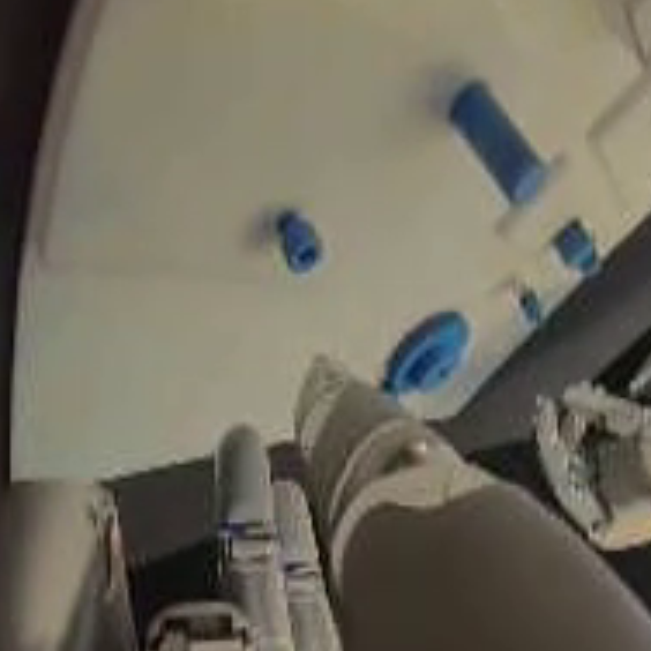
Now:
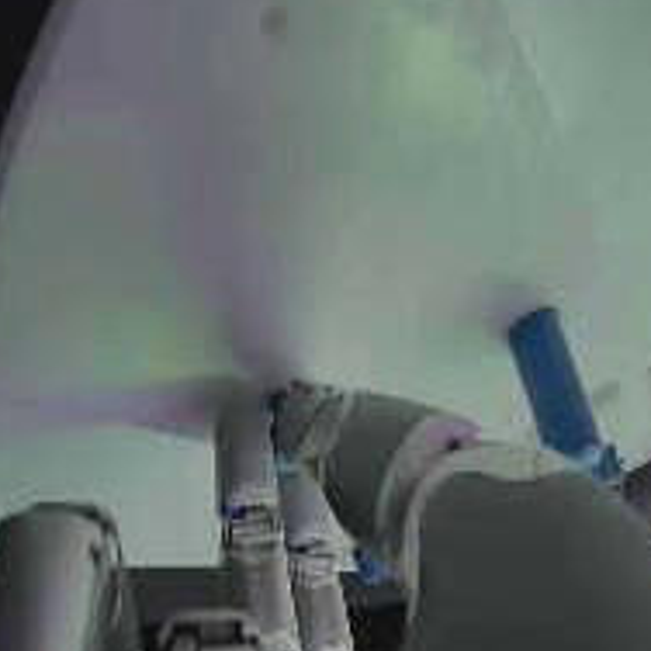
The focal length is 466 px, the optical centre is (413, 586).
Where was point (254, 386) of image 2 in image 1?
[264, 212]
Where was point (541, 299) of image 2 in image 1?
[470, 74]
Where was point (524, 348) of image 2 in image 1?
[467, 123]
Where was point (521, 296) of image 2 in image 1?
[452, 75]
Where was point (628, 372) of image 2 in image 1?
[571, 138]
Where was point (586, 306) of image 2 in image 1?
[514, 87]
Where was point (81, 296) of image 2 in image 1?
[129, 161]
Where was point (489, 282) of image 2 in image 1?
[426, 76]
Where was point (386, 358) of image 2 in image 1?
[361, 163]
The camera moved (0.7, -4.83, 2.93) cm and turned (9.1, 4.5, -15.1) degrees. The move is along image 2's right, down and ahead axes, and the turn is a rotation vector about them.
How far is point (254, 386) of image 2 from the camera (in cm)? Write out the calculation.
In image 1: (264, 212)
Lens distortion: too large to triangulate
Estimated depth ≈ 11.9 cm
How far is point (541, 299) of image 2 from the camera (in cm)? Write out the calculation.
In image 1: (470, 74)
Lens distortion: too large to triangulate
Estimated depth ≈ 13.0 cm
